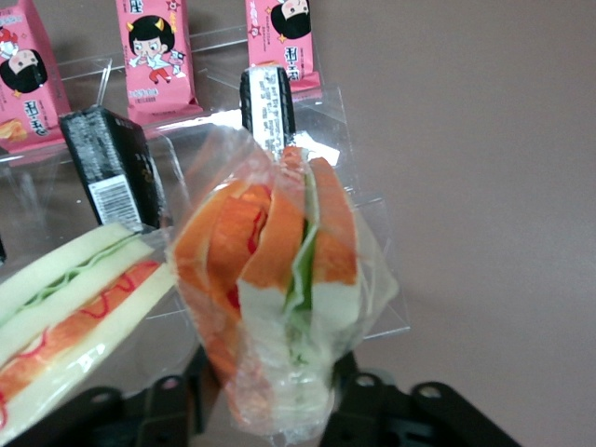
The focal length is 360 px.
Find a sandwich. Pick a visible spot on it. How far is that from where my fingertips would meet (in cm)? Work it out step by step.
Where the fingertips would meet: pixel (279, 347), depth: about 15.5 cm
Sandwich: pixel (75, 302), depth: about 15.4 cm
Ahead = object depth - fingertip depth = 15.4 - 15.5 = -0.1 cm
Right of the fingertips: about -8.8 cm
Down from the fingertips: about -1.9 cm
Straight-line distance = sqrt(ahead^2 + right^2 + down^2) = sqrt((-0.1)^2 + (-8.8)^2 + (-1.9)^2) = 9.0 cm
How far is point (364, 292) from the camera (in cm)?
10.1
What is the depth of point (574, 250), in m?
0.35
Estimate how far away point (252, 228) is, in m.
0.11
